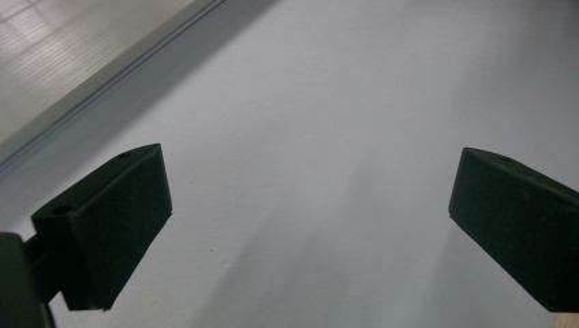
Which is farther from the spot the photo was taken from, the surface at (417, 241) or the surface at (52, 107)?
The surface at (52, 107).

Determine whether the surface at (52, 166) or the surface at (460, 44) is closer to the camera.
The surface at (52, 166).

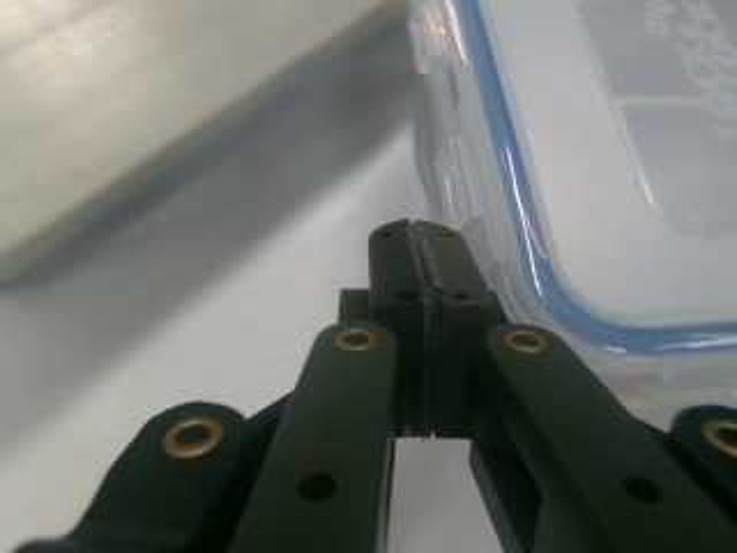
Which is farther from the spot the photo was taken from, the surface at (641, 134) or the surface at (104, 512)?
The surface at (641, 134).

